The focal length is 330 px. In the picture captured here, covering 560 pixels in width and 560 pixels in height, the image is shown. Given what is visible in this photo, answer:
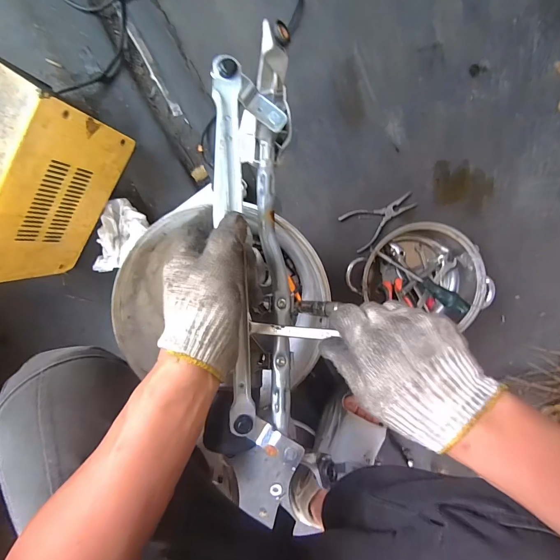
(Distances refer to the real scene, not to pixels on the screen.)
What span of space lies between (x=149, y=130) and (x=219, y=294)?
508mm

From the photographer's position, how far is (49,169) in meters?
0.49

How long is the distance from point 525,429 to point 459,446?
45mm

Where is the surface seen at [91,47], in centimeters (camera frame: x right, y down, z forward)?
(-34.9, -43.0, 61.0)

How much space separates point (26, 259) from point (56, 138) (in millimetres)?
209

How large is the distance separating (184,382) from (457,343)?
221 millimetres

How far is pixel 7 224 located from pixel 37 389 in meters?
0.31

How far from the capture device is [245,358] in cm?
31.4

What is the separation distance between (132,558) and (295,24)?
31.52 inches

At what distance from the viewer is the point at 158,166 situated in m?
0.62

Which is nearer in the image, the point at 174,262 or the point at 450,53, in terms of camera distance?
the point at 174,262

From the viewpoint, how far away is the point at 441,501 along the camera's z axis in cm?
32.4

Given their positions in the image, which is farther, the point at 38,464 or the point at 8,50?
the point at 8,50

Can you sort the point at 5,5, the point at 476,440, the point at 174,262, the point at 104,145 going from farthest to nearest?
the point at 5,5 > the point at 104,145 > the point at 174,262 > the point at 476,440

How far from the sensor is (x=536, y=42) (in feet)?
2.09

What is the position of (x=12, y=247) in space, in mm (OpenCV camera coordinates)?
(-418, -51, 516)

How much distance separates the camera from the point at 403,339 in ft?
0.84

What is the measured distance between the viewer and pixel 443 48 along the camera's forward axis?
2.069 feet

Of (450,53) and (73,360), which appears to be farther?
(450,53)

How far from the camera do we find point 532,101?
65.5 centimetres

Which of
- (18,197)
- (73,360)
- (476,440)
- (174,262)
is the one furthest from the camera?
(18,197)

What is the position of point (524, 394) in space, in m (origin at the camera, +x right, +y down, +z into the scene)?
(0.500, 0.235, 0.674)

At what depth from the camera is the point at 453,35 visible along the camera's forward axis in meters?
0.63
